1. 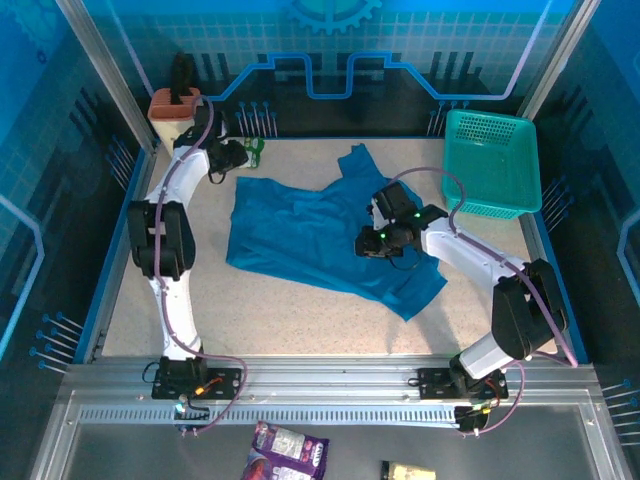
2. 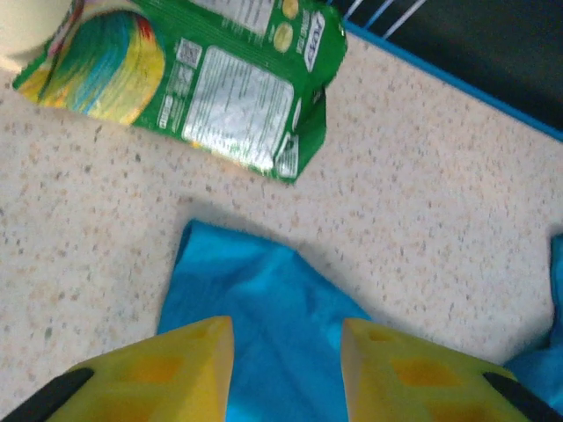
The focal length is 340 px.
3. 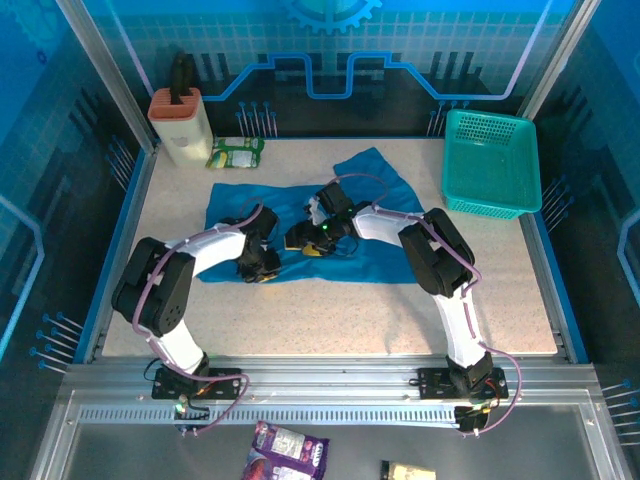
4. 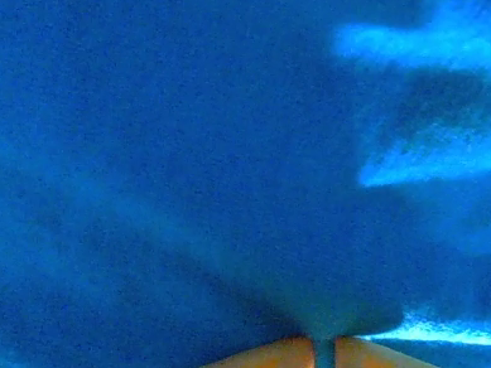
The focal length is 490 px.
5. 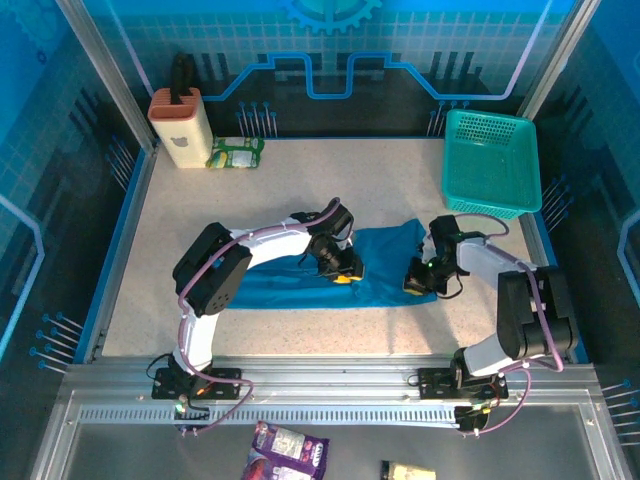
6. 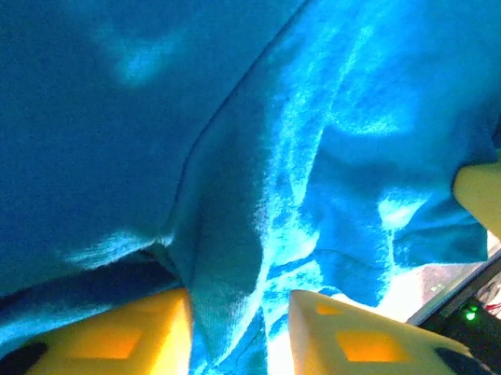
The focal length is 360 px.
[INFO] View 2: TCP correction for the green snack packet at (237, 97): 29 mm left, 41 mm up
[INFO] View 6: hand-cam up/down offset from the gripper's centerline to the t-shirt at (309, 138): 39 mm up
